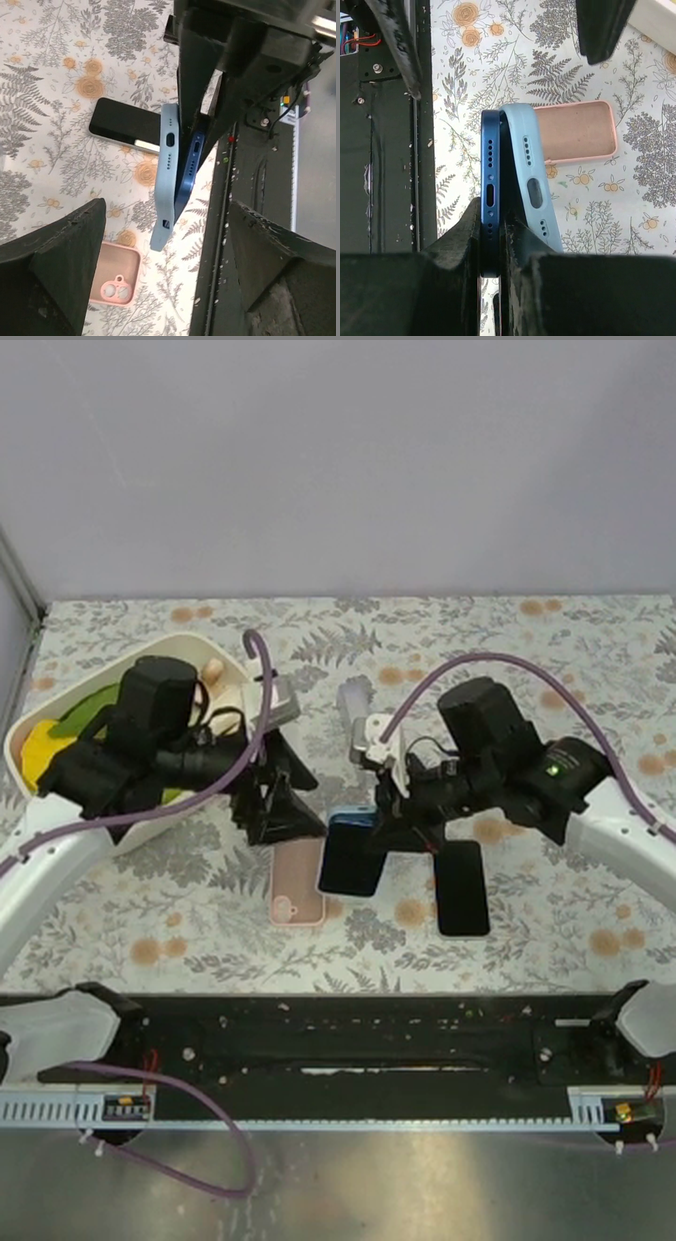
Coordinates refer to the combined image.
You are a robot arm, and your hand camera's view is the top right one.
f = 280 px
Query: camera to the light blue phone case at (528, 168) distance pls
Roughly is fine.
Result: around 10 centimeters
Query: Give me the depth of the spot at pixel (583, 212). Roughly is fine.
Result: around 35 centimeters
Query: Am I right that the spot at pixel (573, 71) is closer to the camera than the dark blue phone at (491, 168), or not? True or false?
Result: false
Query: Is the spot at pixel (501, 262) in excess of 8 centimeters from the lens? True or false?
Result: true
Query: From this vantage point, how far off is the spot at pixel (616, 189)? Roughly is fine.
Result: around 35 centimeters
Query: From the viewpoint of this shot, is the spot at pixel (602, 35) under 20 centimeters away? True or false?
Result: true
